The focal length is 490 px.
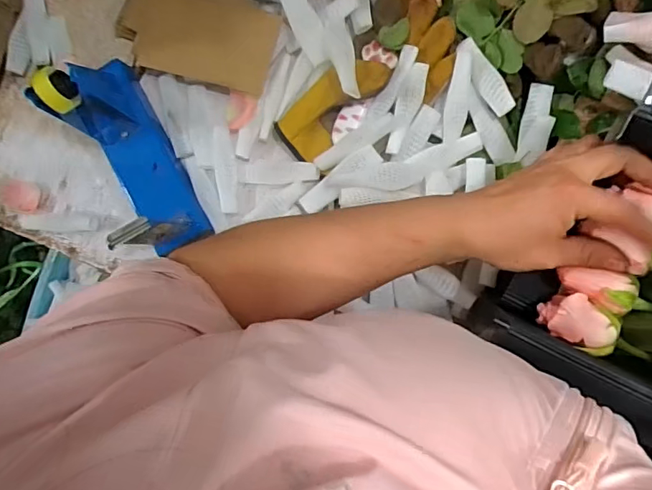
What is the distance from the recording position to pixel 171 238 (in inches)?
19.38

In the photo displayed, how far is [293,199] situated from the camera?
0.509m

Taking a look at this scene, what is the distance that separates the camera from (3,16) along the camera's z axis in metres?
0.540

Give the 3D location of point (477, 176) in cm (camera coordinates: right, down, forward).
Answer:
(14.4, -6.5, 45.7)

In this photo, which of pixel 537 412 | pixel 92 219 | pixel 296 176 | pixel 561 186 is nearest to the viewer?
pixel 537 412

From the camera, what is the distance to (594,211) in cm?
30.1

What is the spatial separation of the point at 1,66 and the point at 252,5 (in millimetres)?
289

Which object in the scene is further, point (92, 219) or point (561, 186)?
point (92, 219)

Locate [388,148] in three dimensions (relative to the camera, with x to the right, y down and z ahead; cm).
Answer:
(6.2, -9.5, 47.7)

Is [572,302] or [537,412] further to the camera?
[572,302]

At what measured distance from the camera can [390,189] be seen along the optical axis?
470mm

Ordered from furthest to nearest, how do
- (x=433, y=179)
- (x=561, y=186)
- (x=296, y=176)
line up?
1. (x=296, y=176)
2. (x=433, y=179)
3. (x=561, y=186)

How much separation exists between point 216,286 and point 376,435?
6.56 inches

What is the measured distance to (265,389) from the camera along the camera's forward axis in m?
0.188

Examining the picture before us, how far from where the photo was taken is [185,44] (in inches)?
20.83

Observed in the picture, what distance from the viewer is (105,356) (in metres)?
0.195

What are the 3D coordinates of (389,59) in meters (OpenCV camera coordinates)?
(0.063, -0.181, 0.475)

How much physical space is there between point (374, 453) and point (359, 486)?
0.062 ft

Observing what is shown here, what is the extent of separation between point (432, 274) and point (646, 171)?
0.207 m

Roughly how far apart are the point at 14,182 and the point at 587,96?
0.625 metres

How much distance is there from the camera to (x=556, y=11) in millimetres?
428

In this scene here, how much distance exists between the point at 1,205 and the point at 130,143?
20.4cm

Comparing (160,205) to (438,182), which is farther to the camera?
(160,205)
